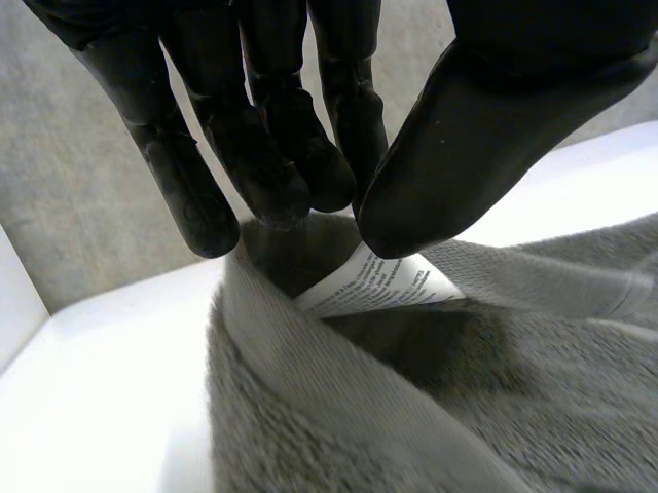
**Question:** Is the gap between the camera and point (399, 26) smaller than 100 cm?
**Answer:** yes

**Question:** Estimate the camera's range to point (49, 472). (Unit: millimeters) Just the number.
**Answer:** 310

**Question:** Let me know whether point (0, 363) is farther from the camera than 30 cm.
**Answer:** yes

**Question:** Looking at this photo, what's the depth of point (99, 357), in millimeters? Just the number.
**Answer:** 453

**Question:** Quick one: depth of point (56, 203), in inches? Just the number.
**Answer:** 22.7

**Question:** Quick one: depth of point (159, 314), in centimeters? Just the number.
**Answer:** 51.8

